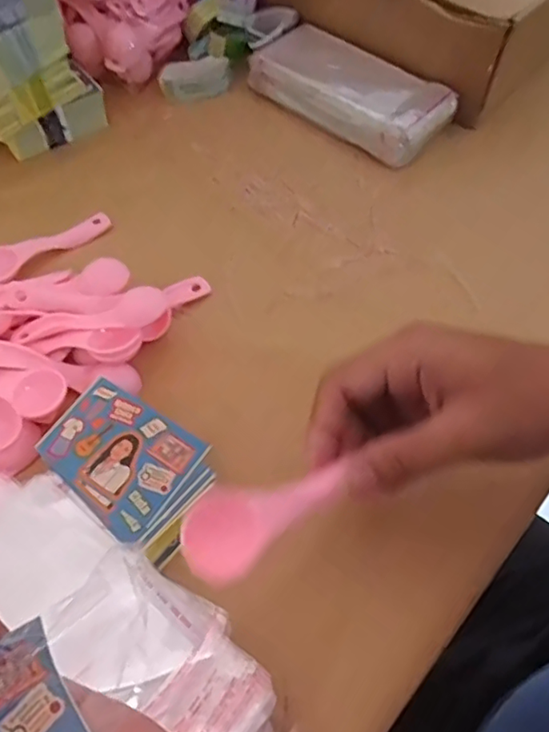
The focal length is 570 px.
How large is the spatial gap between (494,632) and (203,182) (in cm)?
45.4

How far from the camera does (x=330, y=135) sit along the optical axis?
533 millimetres

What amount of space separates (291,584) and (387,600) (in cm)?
5.6

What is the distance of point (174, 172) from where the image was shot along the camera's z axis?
1.636 feet

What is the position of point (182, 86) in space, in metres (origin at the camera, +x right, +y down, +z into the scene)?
(-0.094, -0.285, 0.577)

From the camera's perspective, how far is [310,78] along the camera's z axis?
1.845 ft

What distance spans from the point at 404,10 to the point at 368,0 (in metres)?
0.038

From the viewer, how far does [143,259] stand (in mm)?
458

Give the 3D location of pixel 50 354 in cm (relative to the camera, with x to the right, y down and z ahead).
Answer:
(-15.5, -0.8, 39.0)

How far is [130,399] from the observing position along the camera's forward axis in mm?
362

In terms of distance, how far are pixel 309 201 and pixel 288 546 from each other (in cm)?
29.5

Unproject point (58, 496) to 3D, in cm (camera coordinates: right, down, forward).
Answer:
(-12.8, 7.7, 33.5)

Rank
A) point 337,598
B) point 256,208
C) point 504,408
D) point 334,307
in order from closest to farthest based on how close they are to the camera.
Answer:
1. point 504,408
2. point 337,598
3. point 334,307
4. point 256,208

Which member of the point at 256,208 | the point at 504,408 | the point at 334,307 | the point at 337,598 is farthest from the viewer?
the point at 256,208

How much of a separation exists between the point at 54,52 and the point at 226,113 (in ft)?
0.524

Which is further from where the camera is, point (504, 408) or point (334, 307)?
point (334, 307)

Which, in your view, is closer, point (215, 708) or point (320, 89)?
point (215, 708)

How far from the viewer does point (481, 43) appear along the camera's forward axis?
47.0 cm

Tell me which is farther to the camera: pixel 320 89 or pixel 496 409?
pixel 320 89

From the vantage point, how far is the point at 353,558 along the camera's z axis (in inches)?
12.74

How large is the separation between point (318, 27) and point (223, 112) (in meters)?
0.129

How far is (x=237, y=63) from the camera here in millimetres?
584

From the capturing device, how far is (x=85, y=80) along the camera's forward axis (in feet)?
1.734
